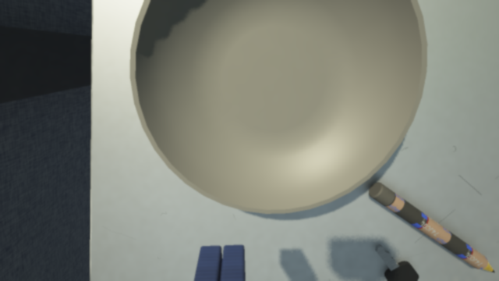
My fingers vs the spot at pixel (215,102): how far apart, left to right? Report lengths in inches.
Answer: Maybe 0.4 inches to the left.
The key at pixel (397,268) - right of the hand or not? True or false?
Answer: True
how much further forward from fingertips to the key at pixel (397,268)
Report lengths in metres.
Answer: Still 0.089 metres.
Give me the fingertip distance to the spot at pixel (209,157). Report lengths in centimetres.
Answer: About 8.4 centimetres straight-line.
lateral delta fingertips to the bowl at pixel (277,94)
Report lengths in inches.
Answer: Something like 1.2 inches to the right.
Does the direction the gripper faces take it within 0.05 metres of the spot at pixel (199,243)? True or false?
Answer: False
